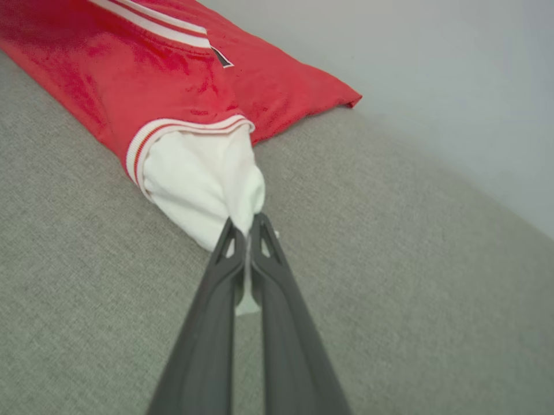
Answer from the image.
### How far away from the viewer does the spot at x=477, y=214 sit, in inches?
11.6 inches.

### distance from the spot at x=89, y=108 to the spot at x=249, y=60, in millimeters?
167 millimeters.

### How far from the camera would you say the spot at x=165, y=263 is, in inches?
6.5 inches.

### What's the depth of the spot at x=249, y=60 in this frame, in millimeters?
289 millimeters.

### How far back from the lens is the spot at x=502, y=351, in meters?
0.218 meters.

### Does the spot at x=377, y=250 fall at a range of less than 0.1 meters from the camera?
Nope.

